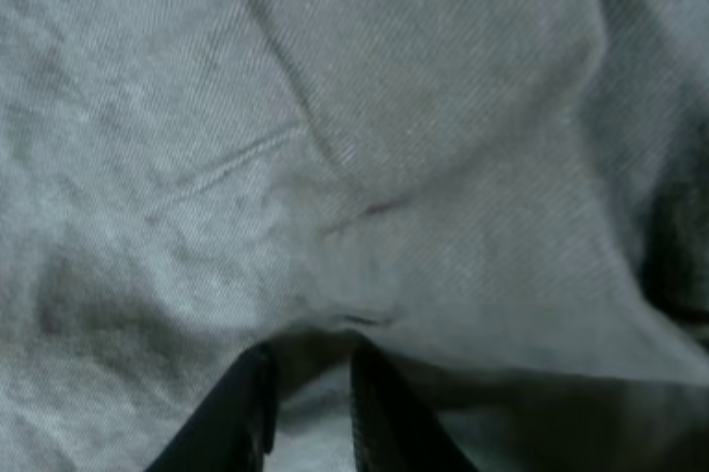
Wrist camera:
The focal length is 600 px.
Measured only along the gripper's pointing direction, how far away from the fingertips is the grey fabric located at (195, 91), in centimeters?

1.7

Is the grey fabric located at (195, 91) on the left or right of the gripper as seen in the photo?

left

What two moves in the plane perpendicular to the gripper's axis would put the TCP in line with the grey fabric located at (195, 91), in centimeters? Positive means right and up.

(-1.8, 4.2)

